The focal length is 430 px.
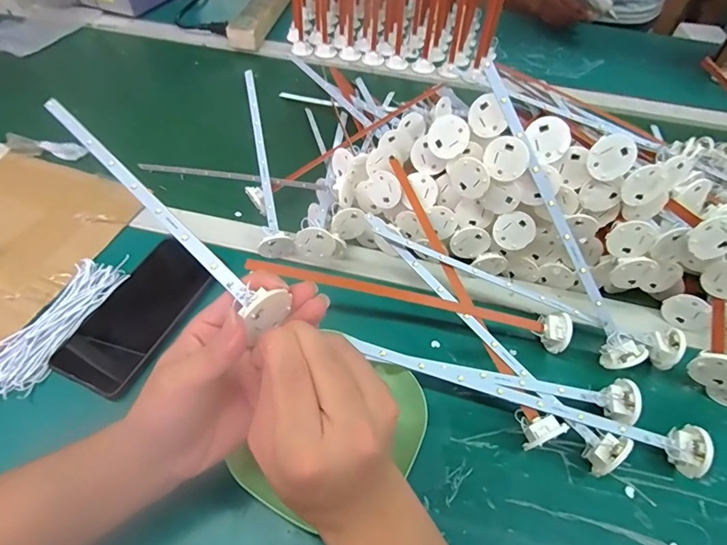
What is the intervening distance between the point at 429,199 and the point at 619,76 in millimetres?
545

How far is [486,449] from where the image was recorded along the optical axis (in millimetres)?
348

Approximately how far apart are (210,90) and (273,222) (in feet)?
1.26

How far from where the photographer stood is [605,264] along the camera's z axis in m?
0.41

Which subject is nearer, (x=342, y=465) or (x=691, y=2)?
(x=342, y=465)

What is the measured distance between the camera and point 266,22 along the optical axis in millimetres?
762

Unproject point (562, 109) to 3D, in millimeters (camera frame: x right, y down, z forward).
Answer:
(240, -197, 513)

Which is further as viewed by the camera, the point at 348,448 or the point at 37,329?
the point at 37,329

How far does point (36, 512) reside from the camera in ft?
0.82

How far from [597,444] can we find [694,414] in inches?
4.51

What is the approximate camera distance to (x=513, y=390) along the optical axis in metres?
0.35

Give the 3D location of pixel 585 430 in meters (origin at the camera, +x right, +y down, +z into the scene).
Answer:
(0.177, 0.126, 0.338)

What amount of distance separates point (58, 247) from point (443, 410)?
0.43 metres

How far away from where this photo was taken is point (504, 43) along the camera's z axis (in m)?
0.79

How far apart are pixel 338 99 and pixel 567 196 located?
34.6 centimetres

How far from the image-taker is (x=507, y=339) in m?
0.42

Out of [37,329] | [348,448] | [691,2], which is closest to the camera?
[348,448]

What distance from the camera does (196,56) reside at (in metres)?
0.73

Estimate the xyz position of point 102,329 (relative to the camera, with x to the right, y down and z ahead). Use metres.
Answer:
(-0.242, 0.053, 0.395)

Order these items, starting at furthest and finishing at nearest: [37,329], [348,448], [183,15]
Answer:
[183,15]
[37,329]
[348,448]

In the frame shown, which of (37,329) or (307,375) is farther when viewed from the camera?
(37,329)

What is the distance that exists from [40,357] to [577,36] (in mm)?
959

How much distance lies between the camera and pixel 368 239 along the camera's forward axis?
1.590 feet
